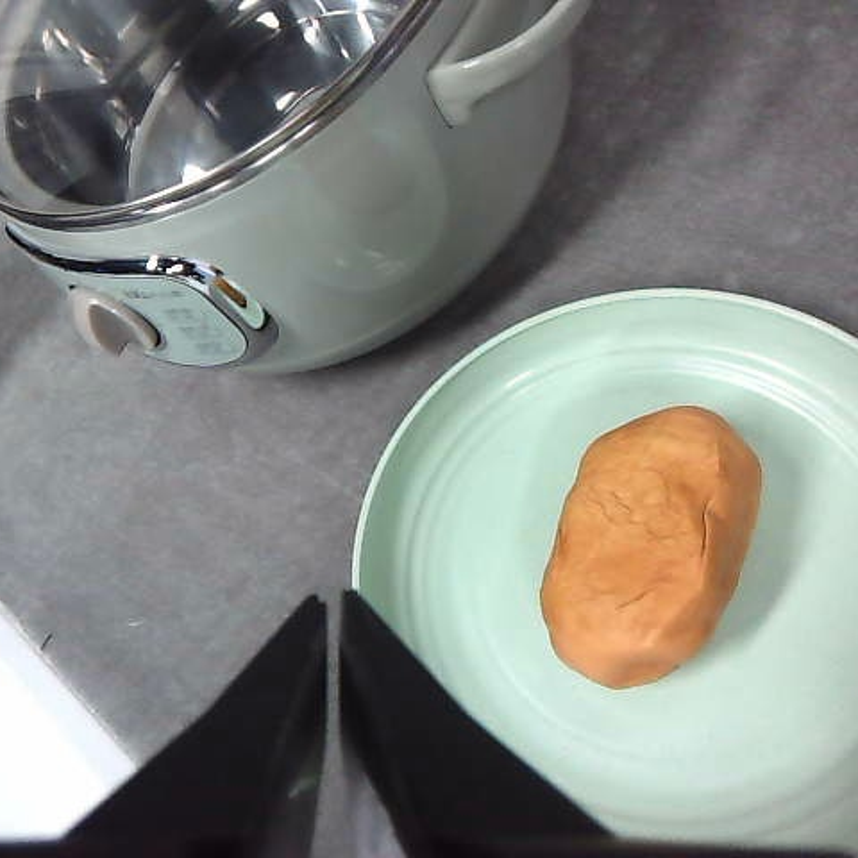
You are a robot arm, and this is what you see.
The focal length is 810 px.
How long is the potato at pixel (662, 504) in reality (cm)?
about 8.8 cm
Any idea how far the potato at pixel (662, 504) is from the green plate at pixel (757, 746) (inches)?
about 3.3 in
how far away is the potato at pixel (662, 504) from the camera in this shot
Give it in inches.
about 9.2 in
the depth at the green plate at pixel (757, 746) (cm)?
about 24.8 cm
